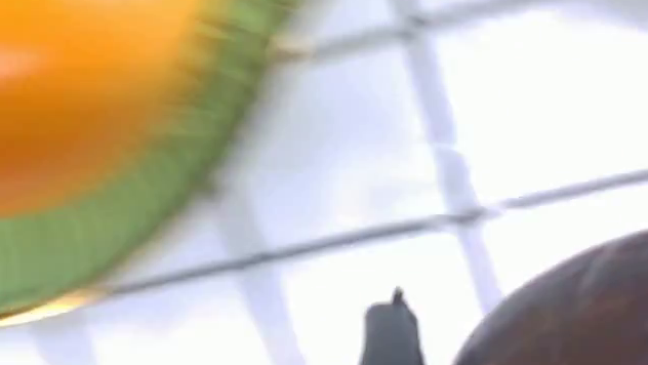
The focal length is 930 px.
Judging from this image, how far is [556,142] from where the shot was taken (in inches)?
7.78

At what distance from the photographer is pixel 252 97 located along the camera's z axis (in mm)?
199

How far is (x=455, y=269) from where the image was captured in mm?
209

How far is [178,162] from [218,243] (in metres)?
0.027

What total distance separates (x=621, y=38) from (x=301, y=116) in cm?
6.8

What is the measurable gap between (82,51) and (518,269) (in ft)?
0.360

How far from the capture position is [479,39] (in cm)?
19.2

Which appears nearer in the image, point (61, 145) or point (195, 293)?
point (61, 145)

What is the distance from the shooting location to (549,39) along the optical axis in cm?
19.1

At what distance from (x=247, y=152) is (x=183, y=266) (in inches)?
1.28

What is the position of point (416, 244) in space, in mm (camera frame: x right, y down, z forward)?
(21, 14, 208)

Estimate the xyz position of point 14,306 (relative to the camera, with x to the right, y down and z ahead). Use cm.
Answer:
(-7.4, 2.9, 22.2)

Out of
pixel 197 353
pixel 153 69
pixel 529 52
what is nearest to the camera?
pixel 153 69

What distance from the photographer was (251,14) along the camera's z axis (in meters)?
0.184

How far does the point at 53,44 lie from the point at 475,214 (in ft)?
0.331

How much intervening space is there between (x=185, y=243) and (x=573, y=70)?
9.4cm

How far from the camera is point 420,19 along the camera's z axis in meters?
0.192

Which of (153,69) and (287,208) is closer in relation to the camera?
(153,69)

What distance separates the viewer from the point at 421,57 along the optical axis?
195 millimetres

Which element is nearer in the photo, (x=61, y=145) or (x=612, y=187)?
(x=61, y=145)

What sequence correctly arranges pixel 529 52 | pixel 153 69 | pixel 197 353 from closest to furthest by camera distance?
pixel 153 69, pixel 529 52, pixel 197 353

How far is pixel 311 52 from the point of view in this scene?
7.73 inches

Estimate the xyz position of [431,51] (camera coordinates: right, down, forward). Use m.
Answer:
(0.022, -0.027, 0.194)
